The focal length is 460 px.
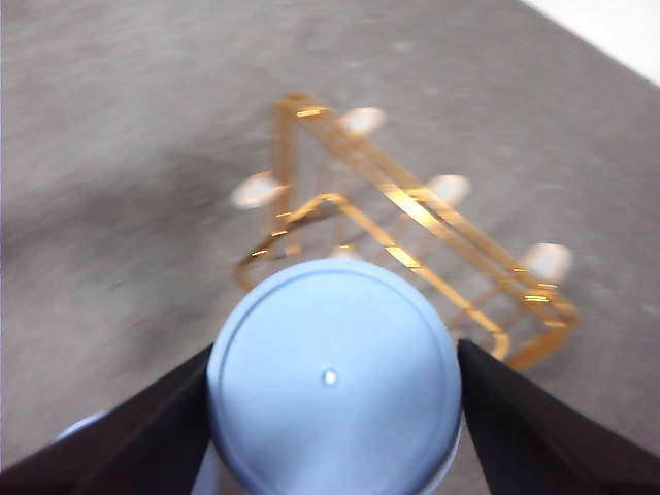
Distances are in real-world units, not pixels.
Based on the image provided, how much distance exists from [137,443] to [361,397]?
43 mm

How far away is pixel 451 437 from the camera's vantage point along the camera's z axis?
0.314 ft

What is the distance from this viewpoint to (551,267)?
0.982 ft

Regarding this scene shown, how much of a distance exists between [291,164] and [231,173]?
0.208 ft

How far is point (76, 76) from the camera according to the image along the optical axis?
53.6cm

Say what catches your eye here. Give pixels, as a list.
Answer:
- cupholder (411,212)

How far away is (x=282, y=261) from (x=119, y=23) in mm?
392

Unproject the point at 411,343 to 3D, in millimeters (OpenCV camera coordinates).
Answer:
(16, 21, 102)

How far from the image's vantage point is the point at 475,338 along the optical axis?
0.42m

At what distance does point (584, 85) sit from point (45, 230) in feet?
2.04

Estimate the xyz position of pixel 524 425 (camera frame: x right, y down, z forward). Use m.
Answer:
(0.034, 0.032, 0.085)

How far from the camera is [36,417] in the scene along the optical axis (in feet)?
1.19

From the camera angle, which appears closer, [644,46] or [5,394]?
[5,394]

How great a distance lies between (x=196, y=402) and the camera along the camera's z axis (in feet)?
0.33

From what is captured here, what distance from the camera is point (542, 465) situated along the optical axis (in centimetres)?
7.9

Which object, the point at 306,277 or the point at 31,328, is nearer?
the point at 306,277

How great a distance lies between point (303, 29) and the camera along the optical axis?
0.60 metres

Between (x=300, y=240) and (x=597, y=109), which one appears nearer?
(x=300, y=240)
